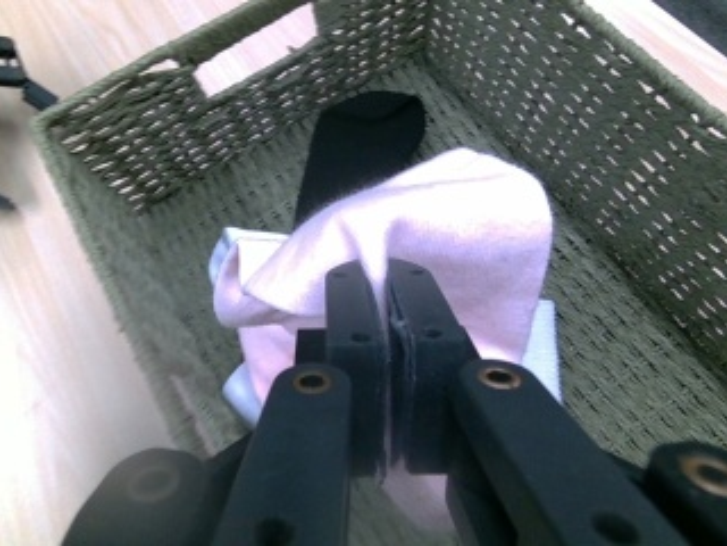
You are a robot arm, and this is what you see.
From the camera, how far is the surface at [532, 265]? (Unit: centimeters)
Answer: 14.4 cm
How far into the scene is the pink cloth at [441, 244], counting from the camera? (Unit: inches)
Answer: 5.3 in
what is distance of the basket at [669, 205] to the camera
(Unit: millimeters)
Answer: 258 mm
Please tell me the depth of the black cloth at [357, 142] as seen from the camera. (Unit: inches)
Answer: 13.4 in
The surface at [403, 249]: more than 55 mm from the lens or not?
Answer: yep
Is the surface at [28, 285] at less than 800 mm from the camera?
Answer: yep
